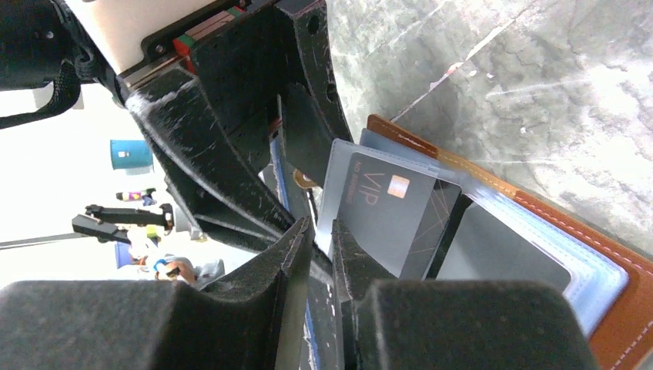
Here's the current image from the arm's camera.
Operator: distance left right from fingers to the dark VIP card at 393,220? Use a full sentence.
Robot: The left/right displacement of the dark VIP card at 393,220 relative to the tool tip is 3.6 centimetres to the right.
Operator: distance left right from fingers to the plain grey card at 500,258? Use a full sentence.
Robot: The left/right displacement of the plain grey card at 500,258 relative to the tool tip is 7.4 centimetres to the right.
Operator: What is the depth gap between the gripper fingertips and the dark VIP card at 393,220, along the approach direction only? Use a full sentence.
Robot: In the gripper's forward direction, the gap from the tips to the dark VIP card at 393,220 measures 1.4 centimetres.
